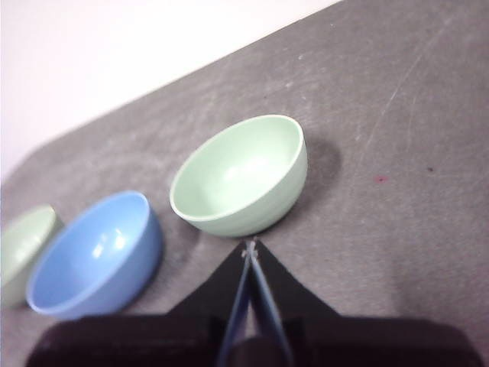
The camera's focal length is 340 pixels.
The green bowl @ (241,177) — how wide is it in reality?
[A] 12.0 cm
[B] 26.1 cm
A
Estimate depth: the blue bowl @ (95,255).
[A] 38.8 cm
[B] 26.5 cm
A
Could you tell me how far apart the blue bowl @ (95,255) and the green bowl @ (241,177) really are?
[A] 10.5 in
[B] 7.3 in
B
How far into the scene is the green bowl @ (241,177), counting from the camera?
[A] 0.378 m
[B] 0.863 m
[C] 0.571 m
A
